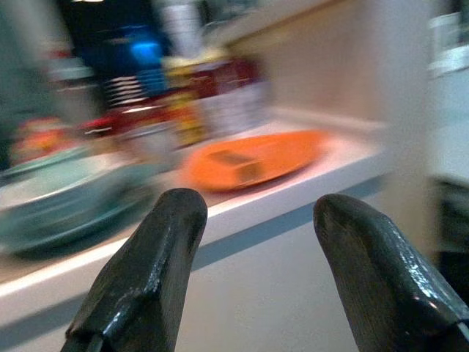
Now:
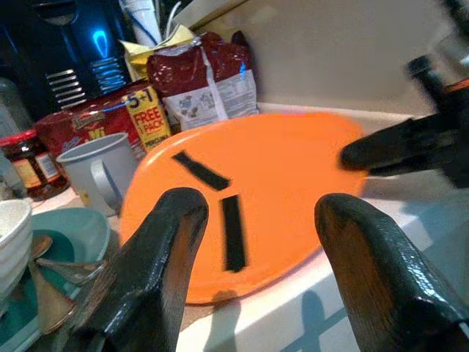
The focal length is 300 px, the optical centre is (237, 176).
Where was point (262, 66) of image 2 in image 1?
[271, 79]
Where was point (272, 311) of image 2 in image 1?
[234, 211]
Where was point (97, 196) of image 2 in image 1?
[147, 161]
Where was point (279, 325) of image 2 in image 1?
[237, 220]
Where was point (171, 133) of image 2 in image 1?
[201, 126]
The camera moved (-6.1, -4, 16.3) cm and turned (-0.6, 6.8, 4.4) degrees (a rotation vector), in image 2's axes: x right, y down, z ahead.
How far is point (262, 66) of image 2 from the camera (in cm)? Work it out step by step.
In image 1: (271, 79)
Lens distortion: small
With the camera's turn undone = (271, 79) rotated by (0.6, -6.8, -4.4) degrees = (228, 75)
Shift in x = 228 - 262 = -34 px
Pixels from centre = 228 - 237 = -9 px
Depth = (focal length * move right - pixels from centre * move ahead) / shift = (300 * (-6.1) - (-9) * 16.3) / (-34) = (-1830 - (-146.7)) / (-34) = -1683.3 / (-34) = 49.5 cm
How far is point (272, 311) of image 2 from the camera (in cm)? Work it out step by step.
In image 1: (234, 211)
Lens distortion: small
With the camera's turn undone = (234, 211) rotated by (0.6, -6.8, -4.4) degrees = (201, 210)
Shift in y = 210 - 311 = -101 px
Pixels from centre = 210 - 176 = 34 px
Depth = (focal length * move down - pixels from centre * move ahead) / shift = (300 * (-4) - 34 * 16.3) / (-101) = (-1200 - 554.2) / (-101) = -1754.2 / (-101) = 17.4 cm
